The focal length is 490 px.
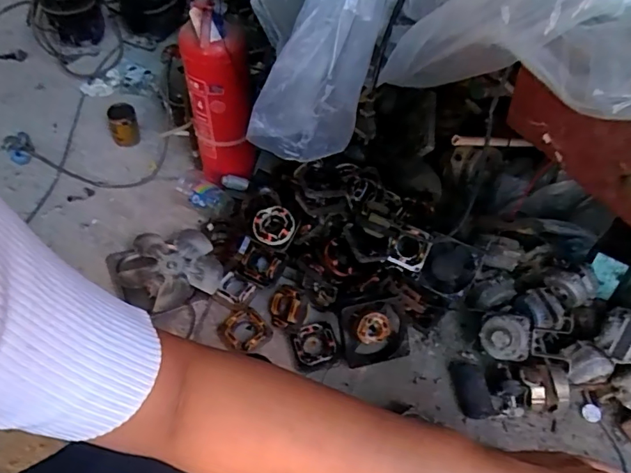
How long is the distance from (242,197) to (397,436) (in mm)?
879

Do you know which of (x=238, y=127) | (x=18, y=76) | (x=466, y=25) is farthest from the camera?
(x=18, y=76)

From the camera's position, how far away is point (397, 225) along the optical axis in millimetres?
980

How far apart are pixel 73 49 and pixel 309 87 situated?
1.100 m

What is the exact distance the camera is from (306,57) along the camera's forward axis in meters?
0.567

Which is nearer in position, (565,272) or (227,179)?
(565,272)

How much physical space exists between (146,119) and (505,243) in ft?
3.055

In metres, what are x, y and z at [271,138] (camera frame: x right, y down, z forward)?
(-0.054, -0.119, 0.601)

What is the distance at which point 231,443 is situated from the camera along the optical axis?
31.6 centimetres

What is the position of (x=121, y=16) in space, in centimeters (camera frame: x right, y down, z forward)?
(-56.5, -64.0, 143.7)

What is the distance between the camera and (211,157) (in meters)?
1.100

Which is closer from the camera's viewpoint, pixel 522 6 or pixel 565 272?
pixel 522 6

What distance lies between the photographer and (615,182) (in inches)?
17.18

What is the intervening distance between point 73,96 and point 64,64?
0.131m

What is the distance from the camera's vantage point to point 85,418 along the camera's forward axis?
0.898 ft

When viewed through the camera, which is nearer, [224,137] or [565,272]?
[565,272]

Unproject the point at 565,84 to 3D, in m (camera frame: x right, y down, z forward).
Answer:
(0.198, -0.121, 0.392)

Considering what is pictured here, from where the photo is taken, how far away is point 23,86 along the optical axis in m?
1.322

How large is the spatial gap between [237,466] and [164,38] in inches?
55.34

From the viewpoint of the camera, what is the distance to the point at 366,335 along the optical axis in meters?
0.908

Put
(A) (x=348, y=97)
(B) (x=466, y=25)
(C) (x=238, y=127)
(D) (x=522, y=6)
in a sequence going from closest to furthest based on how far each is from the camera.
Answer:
(D) (x=522, y=6), (B) (x=466, y=25), (A) (x=348, y=97), (C) (x=238, y=127)

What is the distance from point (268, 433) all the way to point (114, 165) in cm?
101.7

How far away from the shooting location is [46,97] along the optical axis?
4.274 ft
